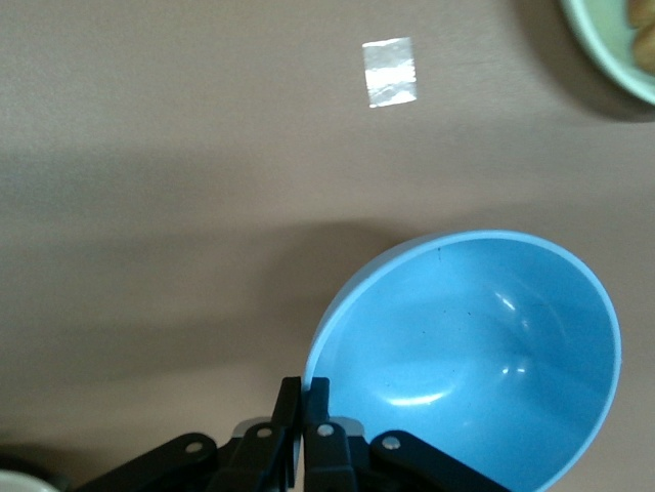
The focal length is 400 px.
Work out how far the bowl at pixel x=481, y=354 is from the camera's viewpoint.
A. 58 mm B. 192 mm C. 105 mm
B
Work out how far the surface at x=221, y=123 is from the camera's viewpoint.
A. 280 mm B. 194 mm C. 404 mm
B
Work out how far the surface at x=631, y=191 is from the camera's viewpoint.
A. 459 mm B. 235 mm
B
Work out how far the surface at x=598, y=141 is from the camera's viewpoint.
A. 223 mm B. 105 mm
A
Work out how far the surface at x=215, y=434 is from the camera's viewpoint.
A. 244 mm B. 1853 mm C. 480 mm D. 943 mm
A
